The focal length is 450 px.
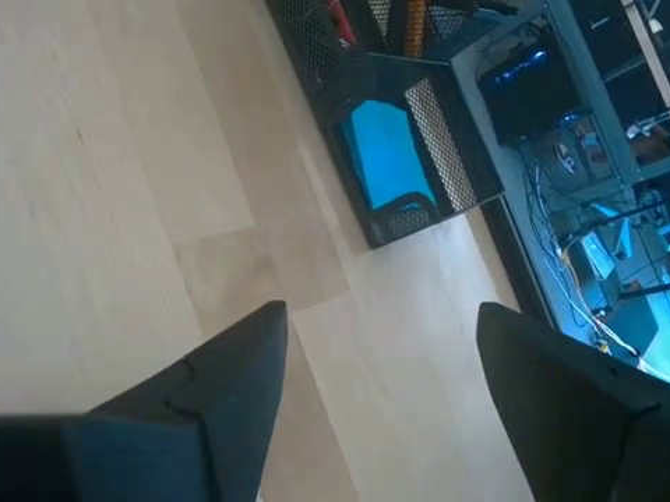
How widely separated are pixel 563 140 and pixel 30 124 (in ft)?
10.40

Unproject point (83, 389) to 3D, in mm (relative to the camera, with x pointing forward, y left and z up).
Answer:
(161, 89, -49)

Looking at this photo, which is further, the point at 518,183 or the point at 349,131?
the point at 518,183

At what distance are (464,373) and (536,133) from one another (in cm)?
293.1

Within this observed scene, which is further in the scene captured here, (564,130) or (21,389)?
(564,130)

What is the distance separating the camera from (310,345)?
233mm

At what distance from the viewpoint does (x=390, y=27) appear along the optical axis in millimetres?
310

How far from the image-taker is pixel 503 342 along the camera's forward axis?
0.301 ft

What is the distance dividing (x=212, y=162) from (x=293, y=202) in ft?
0.17

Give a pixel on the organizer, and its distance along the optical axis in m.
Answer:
[384,154], 0.305 m

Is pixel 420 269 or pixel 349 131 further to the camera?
pixel 420 269

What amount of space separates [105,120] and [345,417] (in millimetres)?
180

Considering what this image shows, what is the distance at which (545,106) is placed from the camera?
2801mm

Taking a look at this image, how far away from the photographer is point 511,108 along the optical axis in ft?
9.65

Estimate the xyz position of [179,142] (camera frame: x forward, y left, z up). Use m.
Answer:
(0.218, 0.074, 0.052)

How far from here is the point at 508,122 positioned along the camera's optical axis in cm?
295.8

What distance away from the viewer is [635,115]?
2.50 metres

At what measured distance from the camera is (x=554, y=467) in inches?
2.94
